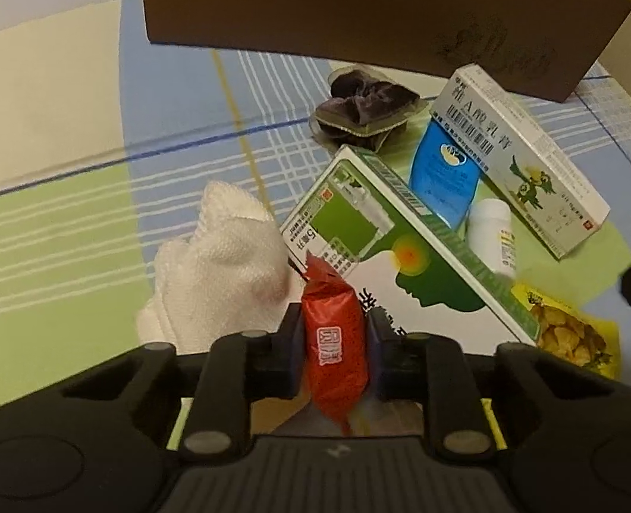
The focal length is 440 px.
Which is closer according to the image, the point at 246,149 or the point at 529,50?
the point at 246,149

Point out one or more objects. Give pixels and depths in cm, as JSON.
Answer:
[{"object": "white cloth", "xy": [217, 264], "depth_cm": 15.9}, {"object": "blue tube", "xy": [440, 178], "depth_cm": 24.9}, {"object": "green box", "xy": [399, 240], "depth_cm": 17.7}, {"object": "long white carton", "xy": [524, 160], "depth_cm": 23.4}, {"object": "red packet", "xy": [335, 346], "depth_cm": 13.6}, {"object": "desk", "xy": [42, 139], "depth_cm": 23.3}]

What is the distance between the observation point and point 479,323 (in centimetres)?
16.4

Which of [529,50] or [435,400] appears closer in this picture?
[435,400]

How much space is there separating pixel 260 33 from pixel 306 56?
1.52 inches

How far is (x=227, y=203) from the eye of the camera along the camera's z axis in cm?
17.8

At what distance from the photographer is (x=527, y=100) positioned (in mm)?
317

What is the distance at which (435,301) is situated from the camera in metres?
0.172

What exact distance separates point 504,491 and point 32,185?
0.868ft

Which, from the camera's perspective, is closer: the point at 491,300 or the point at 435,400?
the point at 435,400

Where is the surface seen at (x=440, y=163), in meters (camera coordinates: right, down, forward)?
(0.076, -0.056, 0.258)

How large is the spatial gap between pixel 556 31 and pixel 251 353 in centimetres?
30.3

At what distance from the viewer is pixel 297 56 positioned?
294mm

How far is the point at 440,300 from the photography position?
0.171 m

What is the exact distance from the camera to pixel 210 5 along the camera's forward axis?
251mm

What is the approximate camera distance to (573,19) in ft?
0.795

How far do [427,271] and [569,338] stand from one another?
0.337 ft

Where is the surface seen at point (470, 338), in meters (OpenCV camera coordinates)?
(0.061, 0.033, 0.166)
